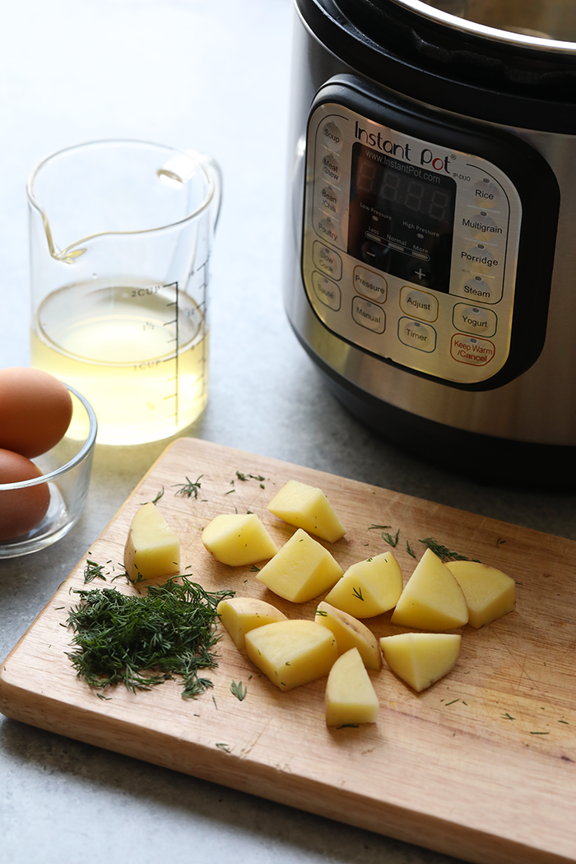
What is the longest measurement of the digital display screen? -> 8.4 cm
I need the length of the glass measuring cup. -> 17.0 cm
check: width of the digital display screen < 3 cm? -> No
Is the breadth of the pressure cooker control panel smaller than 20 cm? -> Yes
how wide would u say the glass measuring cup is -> 9.8 cm
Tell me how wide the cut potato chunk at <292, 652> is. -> 4.2 cm
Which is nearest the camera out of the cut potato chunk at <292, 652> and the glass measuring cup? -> The cut potato chunk
